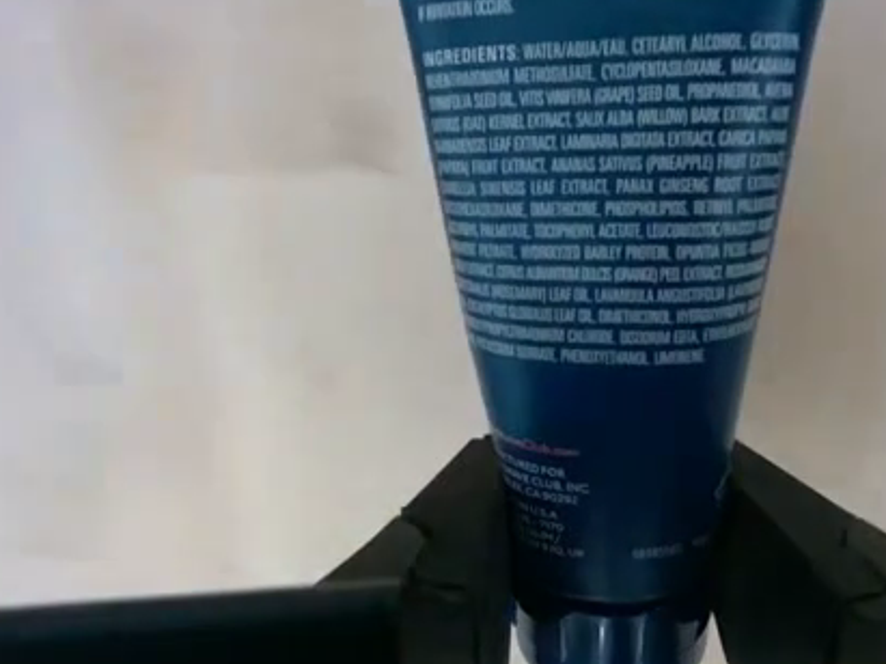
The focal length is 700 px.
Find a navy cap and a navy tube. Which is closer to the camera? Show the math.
Navy cap: pixel (615, 656), depth ≈ 8.4 cm
Navy tube: pixel (611, 52), depth ≈ 5.8 cm
Compare the depths: 5.8 < 8.4
Closer: navy tube
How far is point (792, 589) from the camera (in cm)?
6.7
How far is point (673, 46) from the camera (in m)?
0.06
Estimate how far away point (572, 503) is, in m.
0.08
